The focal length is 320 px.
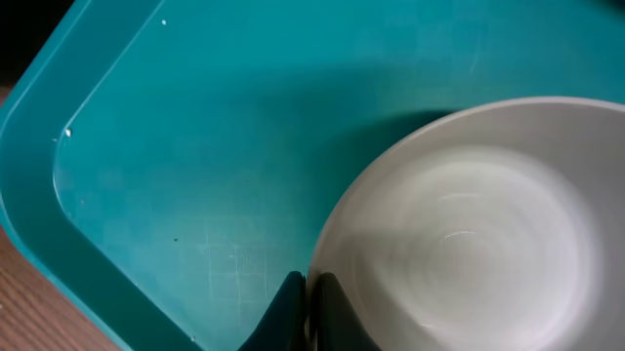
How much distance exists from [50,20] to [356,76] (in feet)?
0.437

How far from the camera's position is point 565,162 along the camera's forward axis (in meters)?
0.106

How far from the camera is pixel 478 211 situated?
0.116m

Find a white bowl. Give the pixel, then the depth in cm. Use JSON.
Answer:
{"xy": [469, 224], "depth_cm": 11.7}

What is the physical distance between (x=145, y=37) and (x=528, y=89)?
0.152 m

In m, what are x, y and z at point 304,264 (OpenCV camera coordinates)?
(-0.002, 0.038, 0.134)

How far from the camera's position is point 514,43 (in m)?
0.114

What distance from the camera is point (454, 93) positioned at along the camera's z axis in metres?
0.118

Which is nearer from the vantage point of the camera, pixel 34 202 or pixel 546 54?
pixel 546 54

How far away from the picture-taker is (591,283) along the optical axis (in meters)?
0.115

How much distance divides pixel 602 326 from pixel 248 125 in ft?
0.498

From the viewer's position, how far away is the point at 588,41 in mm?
111

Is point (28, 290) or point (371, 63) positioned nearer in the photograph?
point (371, 63)

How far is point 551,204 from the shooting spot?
0.113 m

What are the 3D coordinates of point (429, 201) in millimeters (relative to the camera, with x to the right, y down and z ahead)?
(44, 10, 118)

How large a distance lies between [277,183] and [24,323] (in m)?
0.152

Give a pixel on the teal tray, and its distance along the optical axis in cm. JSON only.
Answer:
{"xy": [195, 146], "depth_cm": 13.3}

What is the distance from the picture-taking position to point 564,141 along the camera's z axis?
0.336ft
